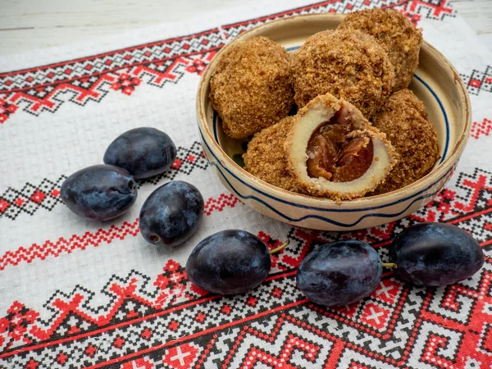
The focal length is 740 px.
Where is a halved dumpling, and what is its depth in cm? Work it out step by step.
Pixel: (336, 150)
Edge pixels: (294, 119), (381, 182)
Size in pixels = √((381 - 294)² + (182 - 119)²) = 107 px
Physical size ≈ 5.5 cm
Distance from the camera = focal length × physical size / size in pixels = 740 × 5.5 / 107 = 38.0 cm
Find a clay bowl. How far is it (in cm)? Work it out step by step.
Pixel: (354, 211)
Edge pixels: (207, 152), (467, 132)
Size in pixels = √((467 - 207)² + (152 - 132)²) = 261 px
Physical size ≈ 14.2 cm
Distance from the camera = focal length × physical size / size in pixels = 740 × 14.2 / 261 = 40.3 cm
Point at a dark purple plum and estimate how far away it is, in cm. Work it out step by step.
Pixel: (435, 254)
Edge pixels: (389, 253), (483, 255)
Size in pixels = √((483 - 389)² + (255 - 253)²) = 94 px
Physical size ≈ 4.9 cm
Distance from the camera = focal length × physical size / size in pixels = 740 × 4.9 / 94 = 38.6 cm
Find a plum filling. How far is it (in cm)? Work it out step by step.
Pixel: (338, 151)
Edge pixels: (337, 181), (340, 109)
Size in pixels = √((340 - 337)² + (181 - 109)²) = 72 px
Physical size ≈ 3.7 cm
Distance from the camera = focal length × physical size / size in pixels = 740 × 3.7 / 72 = 38.0 cm
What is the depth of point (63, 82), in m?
0.531
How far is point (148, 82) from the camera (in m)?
0.530
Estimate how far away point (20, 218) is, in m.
0.453
